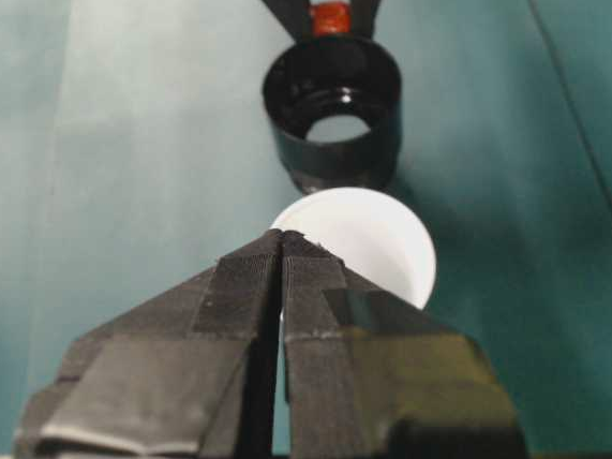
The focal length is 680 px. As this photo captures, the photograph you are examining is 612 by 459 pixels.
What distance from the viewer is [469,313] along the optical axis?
35.2 centimetres

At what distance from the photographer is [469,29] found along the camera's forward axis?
1.514ft

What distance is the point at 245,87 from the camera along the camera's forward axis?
466 mm

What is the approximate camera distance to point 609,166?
385 mm

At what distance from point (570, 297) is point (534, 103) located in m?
0.135

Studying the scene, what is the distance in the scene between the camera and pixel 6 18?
1.812 ft

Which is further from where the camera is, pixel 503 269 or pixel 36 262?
pixel 36 262

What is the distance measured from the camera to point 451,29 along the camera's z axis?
0.464 meters

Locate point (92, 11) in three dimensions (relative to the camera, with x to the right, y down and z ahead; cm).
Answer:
(-17.0, -17.4, 53.9)

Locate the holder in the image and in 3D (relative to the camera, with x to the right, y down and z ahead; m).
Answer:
[334, 161], at (0.014, -0.033, 0.331)

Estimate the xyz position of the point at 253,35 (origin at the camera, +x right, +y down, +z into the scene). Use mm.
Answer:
(-38, -141, 493)

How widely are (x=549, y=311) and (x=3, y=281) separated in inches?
12.64

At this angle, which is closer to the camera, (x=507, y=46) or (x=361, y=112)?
(x=361, y=112)

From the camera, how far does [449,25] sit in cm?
46.7

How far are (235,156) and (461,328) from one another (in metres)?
0.183

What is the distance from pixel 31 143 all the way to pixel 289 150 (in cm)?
23.2

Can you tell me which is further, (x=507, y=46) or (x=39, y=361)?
(x=507, y=46)

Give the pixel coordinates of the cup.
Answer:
(372, 243)

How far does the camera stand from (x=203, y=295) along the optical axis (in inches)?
3.35
